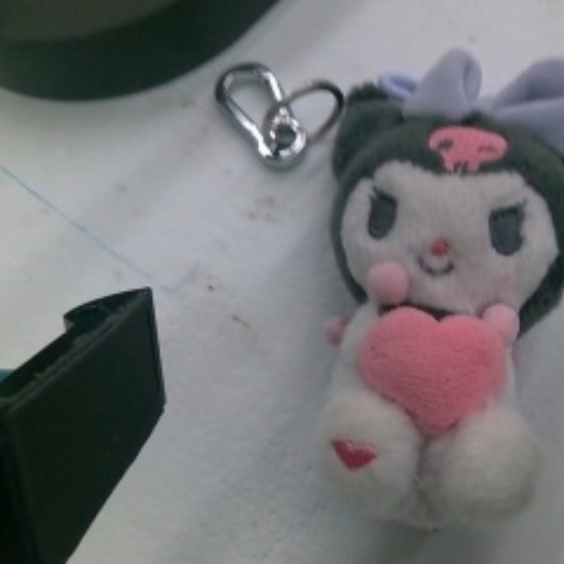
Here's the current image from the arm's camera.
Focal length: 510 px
Query: Quick check: width of the pink heart near [431, 360] (cm)? Round it. Number only.
Result: 3
Query: What distance is there between the metal clasp near [280, 137] and the pink heart near [431, 360] (cm)? Round it. Number only.
Result: 11
Query: Check which of the metal clasp and the small plush doll is farther from the camera.
Result: metal clasp
